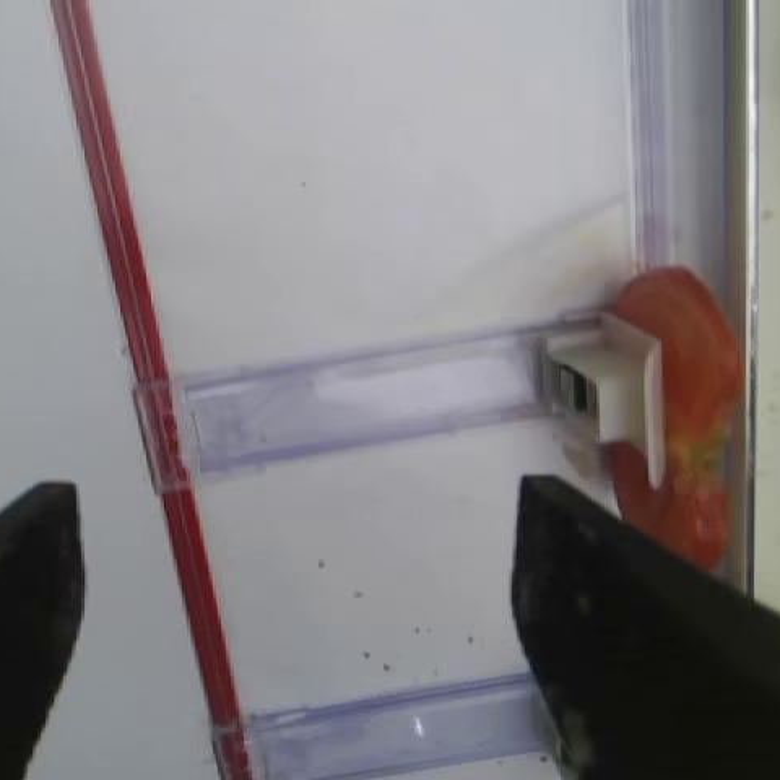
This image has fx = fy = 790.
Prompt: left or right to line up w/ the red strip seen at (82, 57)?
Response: Left!

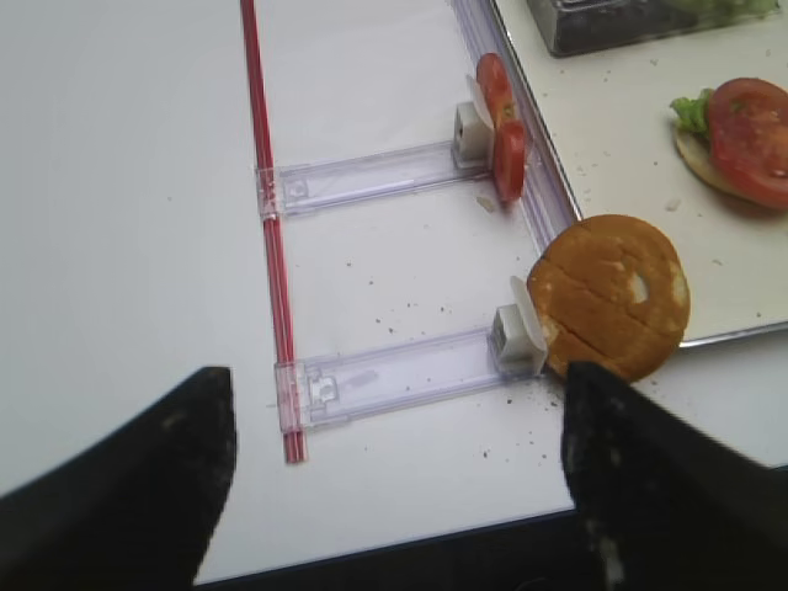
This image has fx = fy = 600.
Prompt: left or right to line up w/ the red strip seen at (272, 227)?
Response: Left!

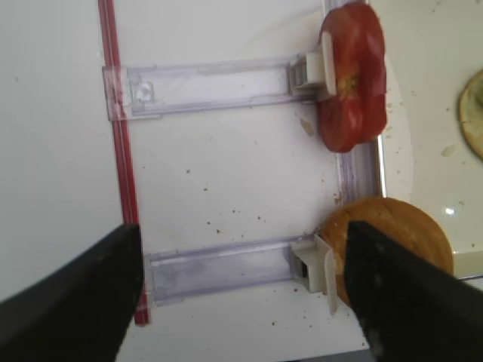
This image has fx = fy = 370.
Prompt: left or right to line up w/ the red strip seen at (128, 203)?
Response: Left!

